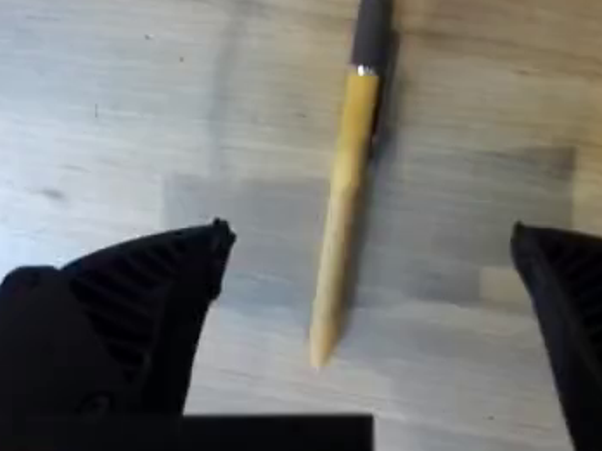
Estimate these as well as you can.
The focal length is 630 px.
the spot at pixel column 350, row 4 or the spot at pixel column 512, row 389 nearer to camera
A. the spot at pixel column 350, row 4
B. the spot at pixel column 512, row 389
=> A
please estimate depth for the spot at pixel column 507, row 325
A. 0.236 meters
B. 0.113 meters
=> A
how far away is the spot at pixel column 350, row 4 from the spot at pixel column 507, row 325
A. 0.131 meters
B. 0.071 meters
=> A
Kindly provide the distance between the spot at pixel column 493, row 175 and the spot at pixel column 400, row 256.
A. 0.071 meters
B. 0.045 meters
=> B
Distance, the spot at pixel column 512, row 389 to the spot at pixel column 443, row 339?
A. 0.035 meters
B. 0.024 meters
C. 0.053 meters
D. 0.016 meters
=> A
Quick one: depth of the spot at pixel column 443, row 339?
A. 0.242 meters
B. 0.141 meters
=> A
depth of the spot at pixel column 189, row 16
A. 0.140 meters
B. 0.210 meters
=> B
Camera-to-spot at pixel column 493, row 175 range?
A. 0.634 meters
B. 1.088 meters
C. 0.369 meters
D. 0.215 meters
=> D
